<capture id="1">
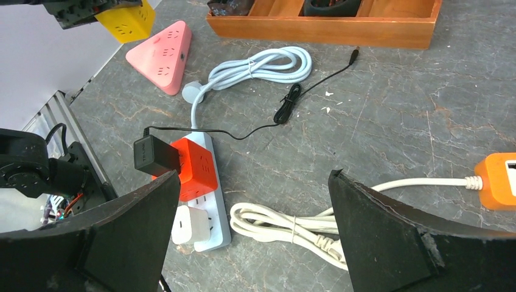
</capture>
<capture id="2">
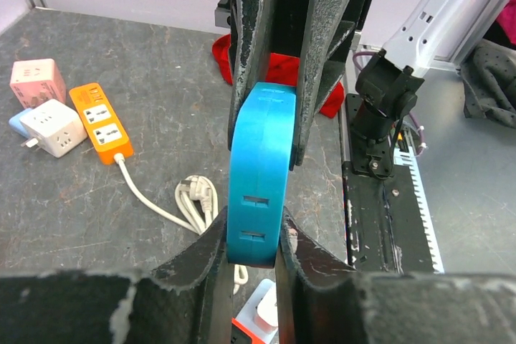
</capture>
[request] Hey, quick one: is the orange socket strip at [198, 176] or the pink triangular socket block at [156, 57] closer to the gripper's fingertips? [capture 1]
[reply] the orange socket strip
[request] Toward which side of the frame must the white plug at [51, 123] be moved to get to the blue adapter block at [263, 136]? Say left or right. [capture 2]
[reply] right
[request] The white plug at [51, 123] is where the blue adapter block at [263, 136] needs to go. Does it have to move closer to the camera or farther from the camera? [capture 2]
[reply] farther
